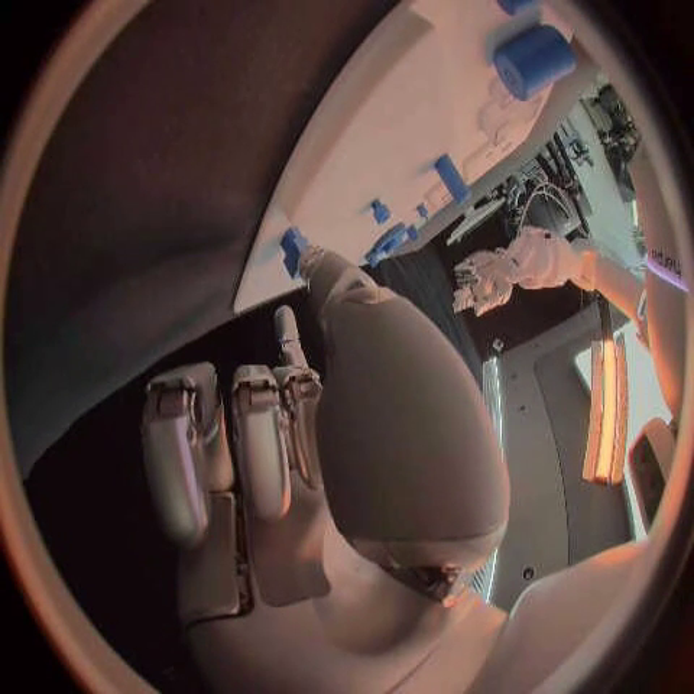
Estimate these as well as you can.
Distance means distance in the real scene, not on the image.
Between the point at (245, 201) and the point at (320, 161), the distance is 4 centimeters.
A straight line from the point at (193, 323) to the point at (226, 252) would be 7 centimeters long.
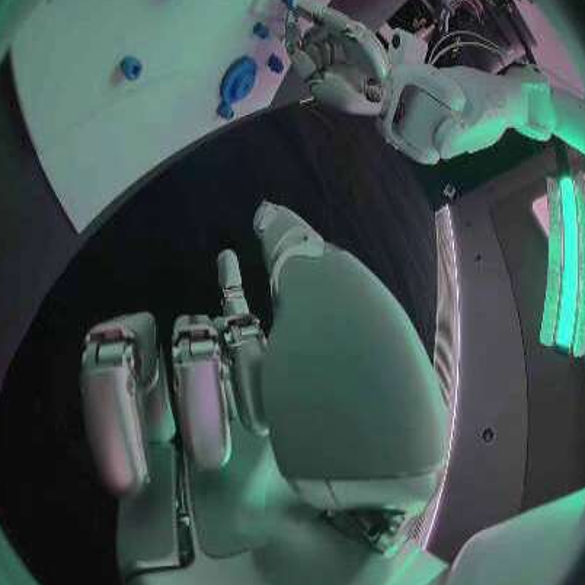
Between the point at (338, 189) and the point at (181, 108), the distance is 99 centimeters.
A straight line from the point at (361, 214) to the point at (355, 198) would be 9 centimeters long.
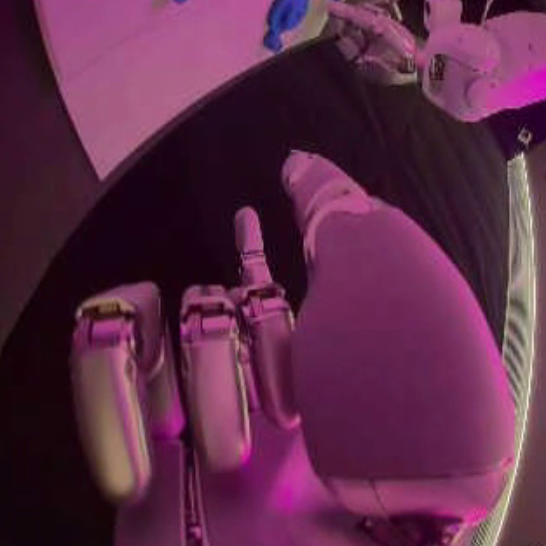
Between the point at (473, 264) and the point at (337, 159), the distance is 106 centimeters.
A straight line from the point at (505, 215) to the point at (505, 327) would be 84 centimeters long.
